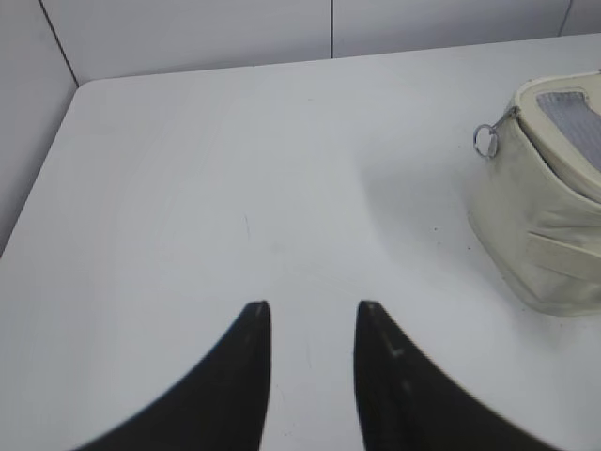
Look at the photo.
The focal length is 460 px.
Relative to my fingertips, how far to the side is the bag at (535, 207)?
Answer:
16.9 centimeters right, more or less.
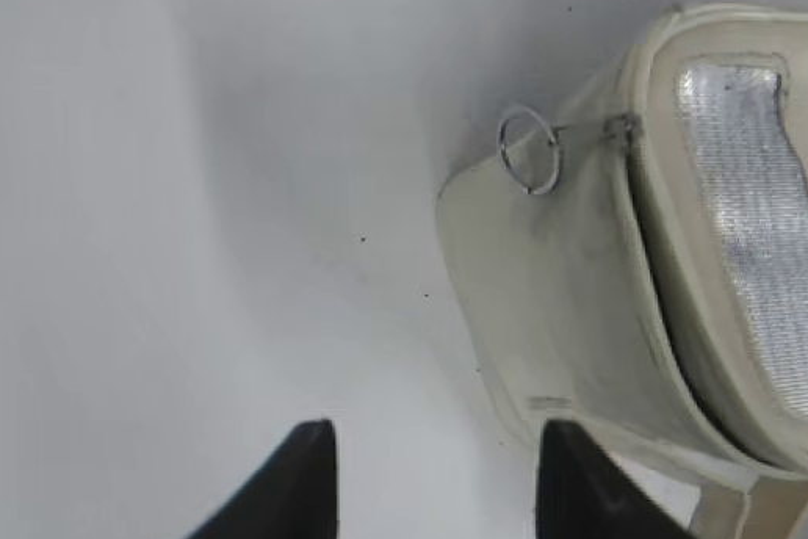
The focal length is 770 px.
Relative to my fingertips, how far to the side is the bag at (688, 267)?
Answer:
7.0 centimeters right, more or less.
